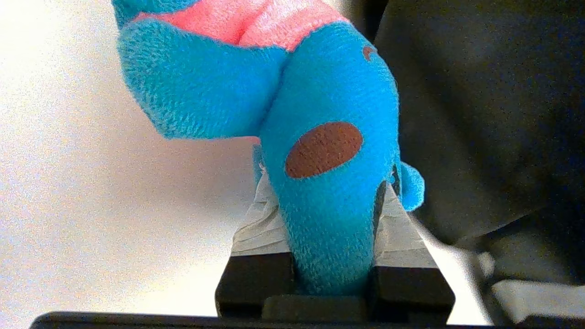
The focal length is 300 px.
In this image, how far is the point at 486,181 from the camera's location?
0.252m

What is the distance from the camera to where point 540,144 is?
0.235 metres

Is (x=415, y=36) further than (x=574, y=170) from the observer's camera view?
Yes

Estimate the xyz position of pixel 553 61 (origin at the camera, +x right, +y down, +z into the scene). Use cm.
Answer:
(20.3, -8.4, 22.7)

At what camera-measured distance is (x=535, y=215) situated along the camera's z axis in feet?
0.839

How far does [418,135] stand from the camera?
0.870 ft

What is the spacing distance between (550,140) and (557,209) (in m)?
0.061

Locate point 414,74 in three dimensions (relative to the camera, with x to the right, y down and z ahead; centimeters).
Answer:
(11.2, -8.7, 26.9)

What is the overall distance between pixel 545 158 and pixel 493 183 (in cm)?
4.1

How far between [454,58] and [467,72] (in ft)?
0.057

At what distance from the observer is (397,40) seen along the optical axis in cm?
27.9

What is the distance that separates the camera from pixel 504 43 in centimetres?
24.4

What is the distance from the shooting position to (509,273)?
0.298 meters

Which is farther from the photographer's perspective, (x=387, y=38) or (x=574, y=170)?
(x=387, y=38)

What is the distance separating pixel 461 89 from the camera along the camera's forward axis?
255 millimetres

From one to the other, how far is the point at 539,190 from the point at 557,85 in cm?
8.5

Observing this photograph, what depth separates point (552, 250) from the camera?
0.264 metres

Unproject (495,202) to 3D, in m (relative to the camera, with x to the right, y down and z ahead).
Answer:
(0.177, 0.028, 0.255)

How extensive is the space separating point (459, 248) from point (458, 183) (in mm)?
91

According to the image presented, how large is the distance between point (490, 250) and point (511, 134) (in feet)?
0.411

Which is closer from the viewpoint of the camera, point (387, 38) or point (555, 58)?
point (555, 58)
